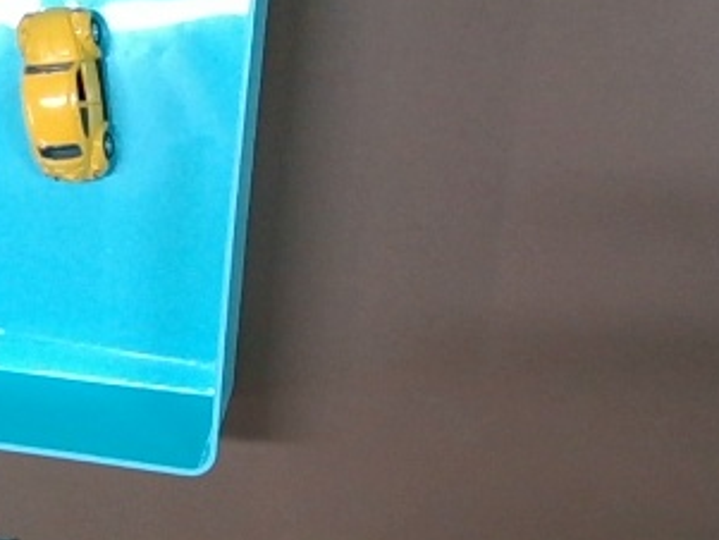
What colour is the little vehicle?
Yellow

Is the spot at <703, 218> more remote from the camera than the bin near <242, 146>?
Yes

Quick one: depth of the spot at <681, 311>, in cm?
59.1cm

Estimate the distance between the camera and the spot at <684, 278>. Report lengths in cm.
58.7cm

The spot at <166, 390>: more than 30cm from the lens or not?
Yes

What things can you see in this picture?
I can see a toy car in a plastic bin on a plain brown surface.

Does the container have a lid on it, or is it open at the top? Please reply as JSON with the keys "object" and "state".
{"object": "container", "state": "open"}

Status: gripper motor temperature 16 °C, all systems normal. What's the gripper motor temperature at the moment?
The gripper motor temperature is 16 °C.

